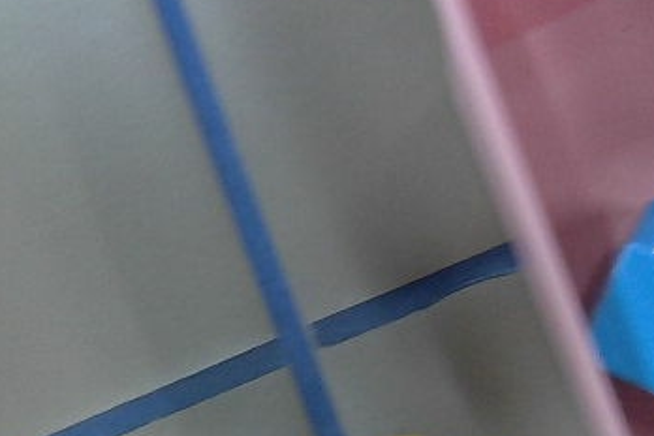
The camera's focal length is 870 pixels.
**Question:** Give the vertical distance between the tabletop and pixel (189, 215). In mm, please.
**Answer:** 0

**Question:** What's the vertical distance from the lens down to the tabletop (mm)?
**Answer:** 302

